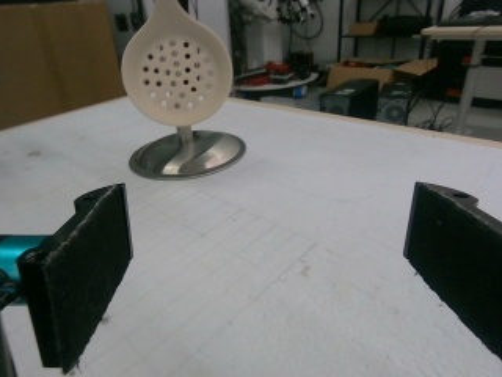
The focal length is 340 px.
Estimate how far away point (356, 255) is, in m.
0.243
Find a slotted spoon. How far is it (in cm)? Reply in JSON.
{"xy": [174, 62], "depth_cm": 38.0}
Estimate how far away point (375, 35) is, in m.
2.840
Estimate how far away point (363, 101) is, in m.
1.768
